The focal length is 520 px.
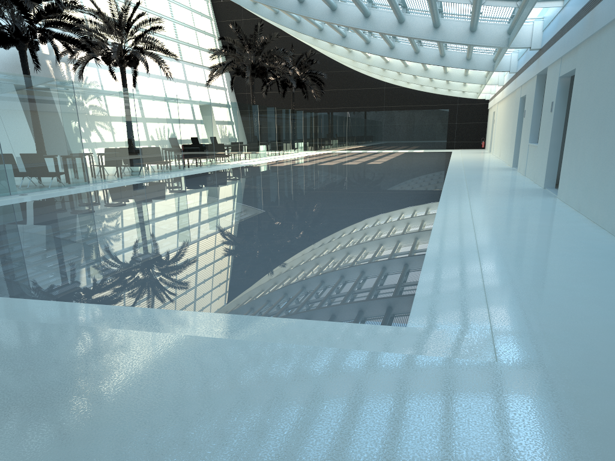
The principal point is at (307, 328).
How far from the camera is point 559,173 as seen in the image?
40.8 feet

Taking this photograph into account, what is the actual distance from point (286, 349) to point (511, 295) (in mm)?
2049

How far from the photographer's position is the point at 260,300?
14.2 feet

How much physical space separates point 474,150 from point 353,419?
3678cm

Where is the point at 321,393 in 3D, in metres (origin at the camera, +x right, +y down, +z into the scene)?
(0.07, 0.33, 2.66)

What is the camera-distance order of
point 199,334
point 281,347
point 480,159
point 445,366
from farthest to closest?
point 480,159 → point 199,334 → point 281,347 → point 445,366

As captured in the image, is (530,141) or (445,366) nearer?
(445,366)

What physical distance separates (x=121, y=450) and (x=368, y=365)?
1.40 metres

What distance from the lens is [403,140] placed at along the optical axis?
37133 millimetres

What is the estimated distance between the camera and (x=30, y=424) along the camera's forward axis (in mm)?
2414

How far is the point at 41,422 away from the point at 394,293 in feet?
9.55

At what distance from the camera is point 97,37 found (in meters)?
21.9

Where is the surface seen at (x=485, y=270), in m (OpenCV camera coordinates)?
(1.68, -0.54, 4.94)

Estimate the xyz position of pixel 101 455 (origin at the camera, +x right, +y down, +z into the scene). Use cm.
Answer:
(-85, 53, 217)

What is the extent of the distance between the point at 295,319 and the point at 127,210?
6.96m

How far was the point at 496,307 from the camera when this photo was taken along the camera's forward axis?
390 cm

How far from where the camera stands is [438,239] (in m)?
6.57

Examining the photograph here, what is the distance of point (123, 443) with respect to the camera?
2.25 meters

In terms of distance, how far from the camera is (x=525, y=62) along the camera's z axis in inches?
653

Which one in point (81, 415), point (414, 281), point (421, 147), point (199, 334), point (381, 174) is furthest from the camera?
point (421, 147)

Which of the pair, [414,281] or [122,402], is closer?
[122,402]

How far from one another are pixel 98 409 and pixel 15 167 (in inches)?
473

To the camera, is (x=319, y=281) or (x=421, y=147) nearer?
(x=319, y=281)
